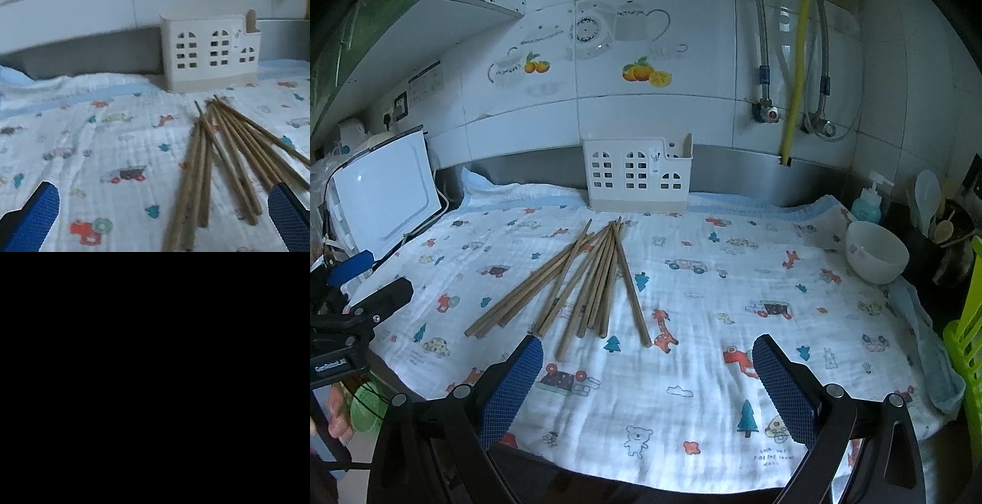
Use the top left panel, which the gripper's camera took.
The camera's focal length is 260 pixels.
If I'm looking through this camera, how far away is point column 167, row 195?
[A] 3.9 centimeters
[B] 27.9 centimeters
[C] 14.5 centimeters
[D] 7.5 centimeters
B

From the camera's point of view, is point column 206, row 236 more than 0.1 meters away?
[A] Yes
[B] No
A

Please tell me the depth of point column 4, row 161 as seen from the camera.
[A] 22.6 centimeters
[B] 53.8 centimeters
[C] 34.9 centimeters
C

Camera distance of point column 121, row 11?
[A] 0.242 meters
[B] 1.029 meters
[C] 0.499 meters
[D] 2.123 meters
C

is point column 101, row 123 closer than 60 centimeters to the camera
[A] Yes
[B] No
A

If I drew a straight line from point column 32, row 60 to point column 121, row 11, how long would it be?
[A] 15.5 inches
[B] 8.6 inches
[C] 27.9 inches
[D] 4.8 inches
B

